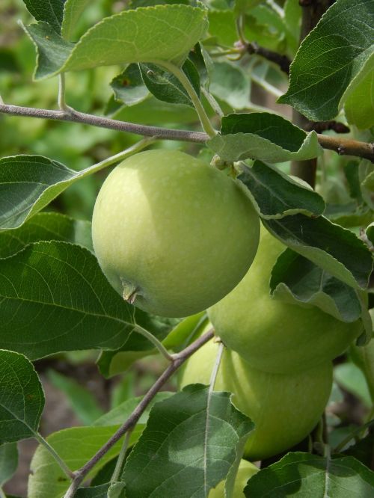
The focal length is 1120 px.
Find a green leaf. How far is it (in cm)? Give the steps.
Position in the image: (123, 40)
Edge pixels: (39, 57), (206, 24)
Span in the image = sqrt((206 - 39)^2 + (57 - 24)^2) = 170 px
True span ≈ 6.3 cm
Distance from the camera = focal length * true span / span in the image = 1120 * 6.3 / 170 = 41.5 cm
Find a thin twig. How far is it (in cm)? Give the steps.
Position in the image: (138, 410)
Edge pixels: (64, 496), (211, 329)
Span in the image = sqrt((211 - 64)^2 + (496 - 329)^2) = 222 px
True span ≈ 10.7 cm
Distance from the camera = focal length * true span / span in the image = 1120 * 10.7 / 222 = 54.0 cm
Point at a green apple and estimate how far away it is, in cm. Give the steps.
Position in the image: (173, 232)
Edge pixels: (107, 179), (235, 283)
Span in the image = sqrt((235 - 107)^2 + (283 - 179)^2) = 165 px
True span ≈ 6.7 cm
Distance from the camera = focal length * true span / span in the image = 1120 * 6.7 / 165 = 45.5 cm
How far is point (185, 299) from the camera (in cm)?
45.8
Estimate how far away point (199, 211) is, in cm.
44.6
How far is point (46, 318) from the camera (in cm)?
52.6
